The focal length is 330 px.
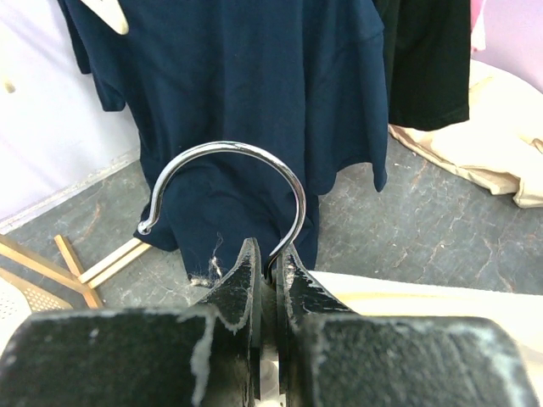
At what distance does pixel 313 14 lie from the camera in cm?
28.8

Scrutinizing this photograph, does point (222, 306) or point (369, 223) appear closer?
point (222, 306)

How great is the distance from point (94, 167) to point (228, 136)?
393 mm

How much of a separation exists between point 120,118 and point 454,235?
0.666 metres

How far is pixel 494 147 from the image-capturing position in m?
0.592

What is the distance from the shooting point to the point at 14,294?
41.5cm

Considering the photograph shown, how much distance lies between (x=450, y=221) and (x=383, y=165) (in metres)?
0.278

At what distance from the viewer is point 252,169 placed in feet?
1.676

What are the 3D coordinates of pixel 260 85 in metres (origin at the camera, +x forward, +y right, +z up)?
(0.373, -0.019, 0.133)

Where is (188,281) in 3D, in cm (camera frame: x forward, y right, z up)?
(57.2, -15.2, -13.7)

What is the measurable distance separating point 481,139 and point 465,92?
26.7cm

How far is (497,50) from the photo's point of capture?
25.72 inches

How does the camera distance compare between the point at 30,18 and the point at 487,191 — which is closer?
the point at 30,18

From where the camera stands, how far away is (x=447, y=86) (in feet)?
1.265

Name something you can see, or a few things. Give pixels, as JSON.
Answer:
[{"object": "silver hook", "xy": [226, 147]}]

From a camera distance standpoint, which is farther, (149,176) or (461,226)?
(149,176)

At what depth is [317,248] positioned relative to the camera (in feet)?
1.836

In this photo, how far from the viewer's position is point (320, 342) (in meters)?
0.032
